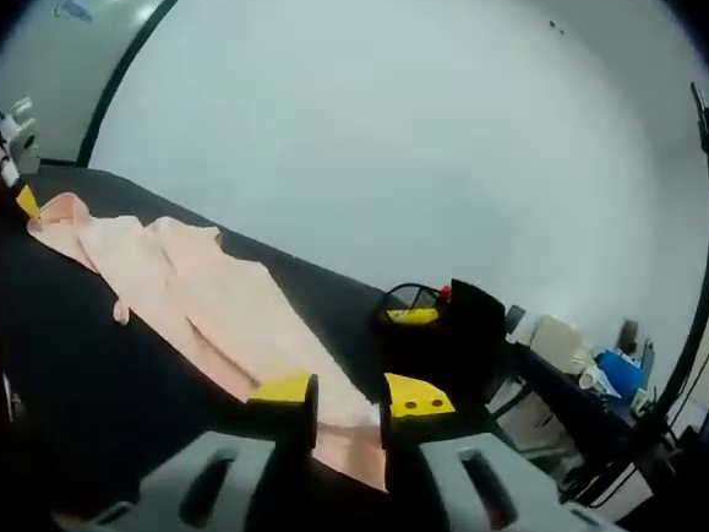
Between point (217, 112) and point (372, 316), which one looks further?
point (217, 112)

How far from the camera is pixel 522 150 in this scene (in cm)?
67.6

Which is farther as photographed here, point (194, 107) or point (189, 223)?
point (194, 107)

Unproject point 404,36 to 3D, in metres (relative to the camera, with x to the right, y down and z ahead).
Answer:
(0.169, -0.757, 0.584)

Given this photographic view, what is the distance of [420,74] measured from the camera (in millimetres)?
619

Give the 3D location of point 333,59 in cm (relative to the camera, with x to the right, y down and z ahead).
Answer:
(-6.3, -62.9, 59.8)

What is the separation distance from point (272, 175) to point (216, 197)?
0.618 ft

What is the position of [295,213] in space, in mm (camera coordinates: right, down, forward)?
(-163, -144, 692)

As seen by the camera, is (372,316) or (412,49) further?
(412,49)

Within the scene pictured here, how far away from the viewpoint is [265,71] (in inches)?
23.38

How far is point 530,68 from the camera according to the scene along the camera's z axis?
604 millimetres

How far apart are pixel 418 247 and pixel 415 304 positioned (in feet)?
1.017

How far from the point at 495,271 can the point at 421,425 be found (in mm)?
818

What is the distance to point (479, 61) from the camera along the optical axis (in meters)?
0.607

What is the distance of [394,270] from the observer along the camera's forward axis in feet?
2.417

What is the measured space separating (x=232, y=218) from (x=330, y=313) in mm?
464

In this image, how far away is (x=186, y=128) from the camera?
2.011 ft

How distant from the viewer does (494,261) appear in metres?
0.748

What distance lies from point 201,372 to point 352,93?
75.4 centimetres

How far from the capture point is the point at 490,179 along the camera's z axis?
27.33 inches

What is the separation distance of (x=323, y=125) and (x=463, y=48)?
1.953ft
